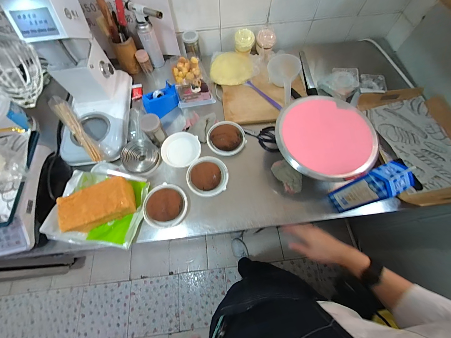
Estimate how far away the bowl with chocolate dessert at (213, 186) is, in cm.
63.0
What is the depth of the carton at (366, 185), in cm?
51.8
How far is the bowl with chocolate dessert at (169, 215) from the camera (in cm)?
60.1
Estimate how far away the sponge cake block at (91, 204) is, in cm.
58.0
